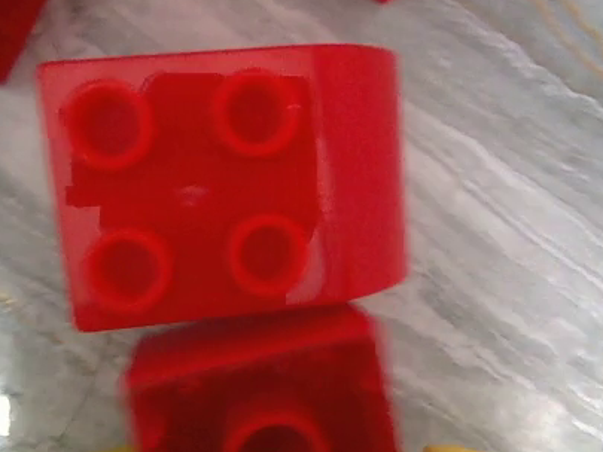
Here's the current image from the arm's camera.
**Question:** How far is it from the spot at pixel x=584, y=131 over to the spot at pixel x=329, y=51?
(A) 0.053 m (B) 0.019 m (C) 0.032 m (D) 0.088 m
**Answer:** A

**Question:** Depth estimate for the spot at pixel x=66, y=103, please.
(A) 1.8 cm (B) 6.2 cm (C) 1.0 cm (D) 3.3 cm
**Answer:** B

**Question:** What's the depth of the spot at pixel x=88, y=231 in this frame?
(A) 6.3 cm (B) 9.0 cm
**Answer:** A

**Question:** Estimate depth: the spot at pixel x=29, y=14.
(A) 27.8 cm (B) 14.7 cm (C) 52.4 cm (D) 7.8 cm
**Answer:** D

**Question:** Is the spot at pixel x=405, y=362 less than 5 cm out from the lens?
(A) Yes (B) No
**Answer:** B

